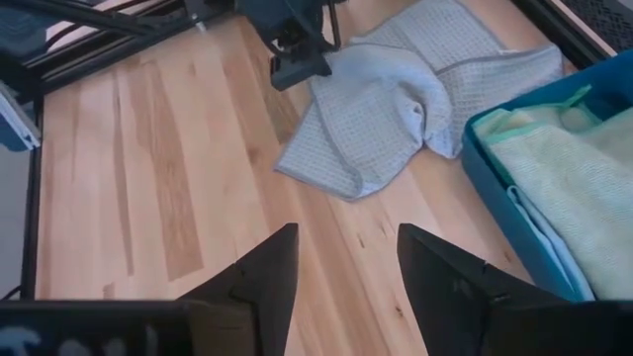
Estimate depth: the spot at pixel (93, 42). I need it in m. Approximately 0.551 metres.
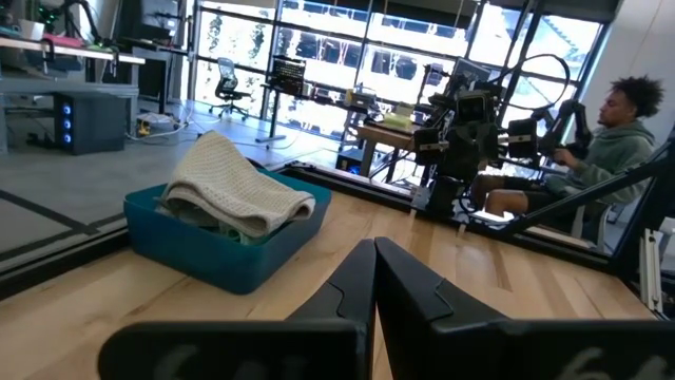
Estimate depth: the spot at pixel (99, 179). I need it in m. Approximately 2.634 metres.
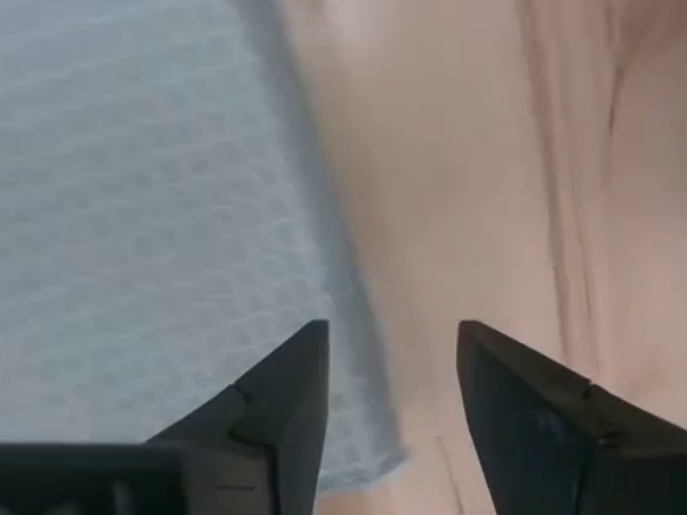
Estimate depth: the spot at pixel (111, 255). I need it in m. Approximately 0.128 metres.
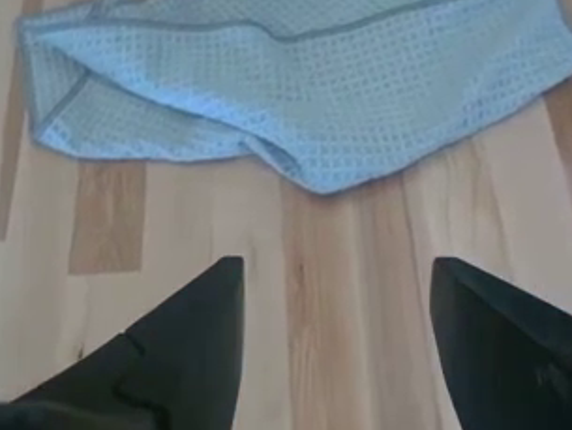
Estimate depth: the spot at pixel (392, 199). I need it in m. Approximately 0.376 metres.
